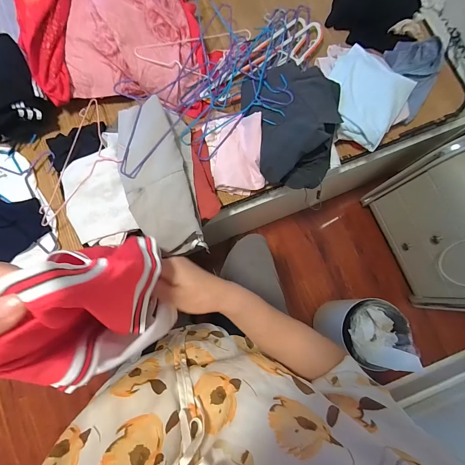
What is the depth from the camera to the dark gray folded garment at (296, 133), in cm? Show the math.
Edge pixels: (292, 62), (292, 189)
True span parallel to the image plane ≈ 31.9 cm
Apparent span = 189 − 62 = 127 px
Focal length ≈ 270 px
Depth = focal length × true span / apparent span = 270 × 31.9 / 127 = 67.8 cm
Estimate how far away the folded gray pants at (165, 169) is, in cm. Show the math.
Edge pixels: (150, 96), (173, 254)
True span parallel to the image plane ≈ 38.4 cm
Apparent span = √((173 − 150)² + (254 − 96)²) = 160 px
Depth = focal length × true span / apparent span = 270 × 38.4 / 160 = 64.8 cm
